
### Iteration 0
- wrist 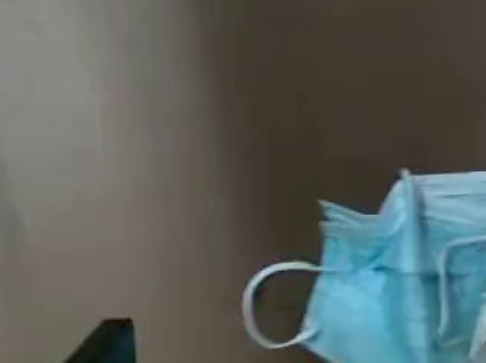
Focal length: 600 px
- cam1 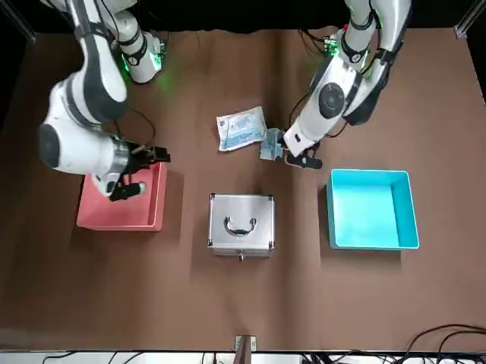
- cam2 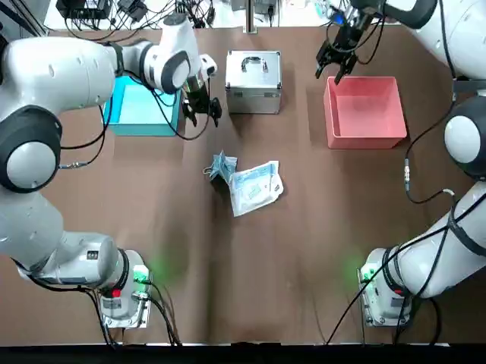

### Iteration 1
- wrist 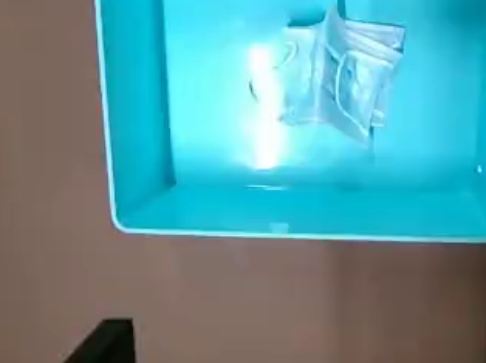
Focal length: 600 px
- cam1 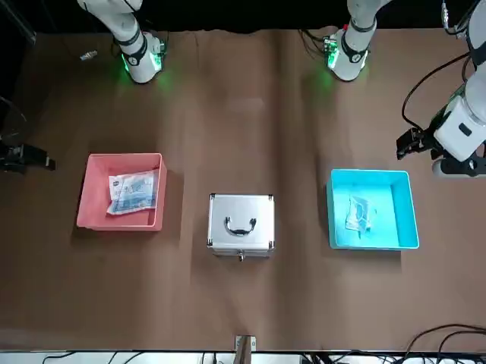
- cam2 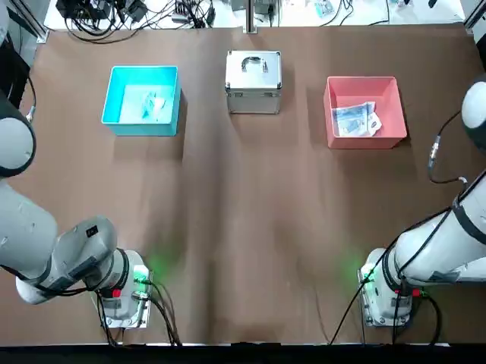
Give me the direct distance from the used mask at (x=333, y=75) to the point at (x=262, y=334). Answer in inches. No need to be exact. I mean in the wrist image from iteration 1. Approx. 11 inches
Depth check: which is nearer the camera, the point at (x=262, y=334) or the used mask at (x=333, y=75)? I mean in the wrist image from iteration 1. The used mask at (x=333, y=75)
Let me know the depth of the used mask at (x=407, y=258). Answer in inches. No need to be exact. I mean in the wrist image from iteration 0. Approx. 11 inches
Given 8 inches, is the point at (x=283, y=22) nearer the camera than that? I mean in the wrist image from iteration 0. No
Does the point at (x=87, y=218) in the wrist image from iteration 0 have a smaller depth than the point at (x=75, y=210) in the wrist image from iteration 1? Yes
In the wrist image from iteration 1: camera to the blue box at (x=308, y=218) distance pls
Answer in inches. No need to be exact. Approx. 21 inches
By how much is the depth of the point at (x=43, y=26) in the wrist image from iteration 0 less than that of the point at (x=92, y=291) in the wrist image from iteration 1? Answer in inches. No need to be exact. 15 inches
